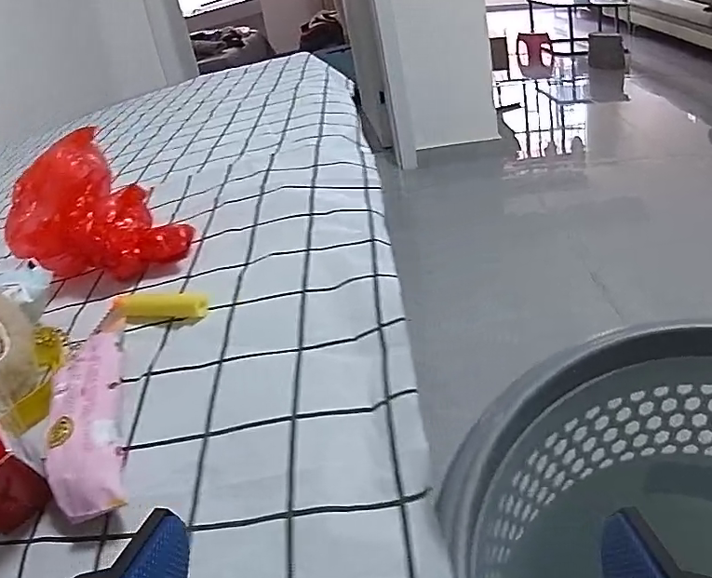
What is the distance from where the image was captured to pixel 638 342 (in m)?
0.256

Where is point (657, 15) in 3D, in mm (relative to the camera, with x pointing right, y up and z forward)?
(2498, 2470, 4047)

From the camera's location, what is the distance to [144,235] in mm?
353

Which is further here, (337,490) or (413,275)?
(413,275)

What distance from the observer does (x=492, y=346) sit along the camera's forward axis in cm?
135.8

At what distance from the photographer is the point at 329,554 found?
0.554 feet

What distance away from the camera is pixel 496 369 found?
128.6 centimetres

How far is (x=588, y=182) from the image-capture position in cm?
204.2

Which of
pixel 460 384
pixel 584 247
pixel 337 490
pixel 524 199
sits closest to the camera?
pixel 337 490

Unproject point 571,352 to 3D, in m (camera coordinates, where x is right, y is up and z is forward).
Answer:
(0.101, -0.028, 0.254)

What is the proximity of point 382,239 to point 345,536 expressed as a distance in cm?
20.5

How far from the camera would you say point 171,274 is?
356 mm

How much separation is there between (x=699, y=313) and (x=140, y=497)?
149.3cm

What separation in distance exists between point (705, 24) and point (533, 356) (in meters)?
3.808

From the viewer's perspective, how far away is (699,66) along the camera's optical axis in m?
3.535

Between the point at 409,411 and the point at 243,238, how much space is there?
0.206 meters

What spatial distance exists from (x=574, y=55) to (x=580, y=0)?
5.041 feet

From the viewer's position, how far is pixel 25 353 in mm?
269

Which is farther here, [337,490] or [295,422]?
[295,422]

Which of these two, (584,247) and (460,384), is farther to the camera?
(584,247)

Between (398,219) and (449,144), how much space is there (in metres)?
0.581

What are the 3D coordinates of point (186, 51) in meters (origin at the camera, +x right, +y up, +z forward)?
(-0.718, 1.023, 2.219)

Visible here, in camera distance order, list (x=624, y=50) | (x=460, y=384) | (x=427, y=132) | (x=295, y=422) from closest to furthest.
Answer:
(x=295, y=422)
(x=460, y=384)
(x=427, y=132)
(x=624, y=50)
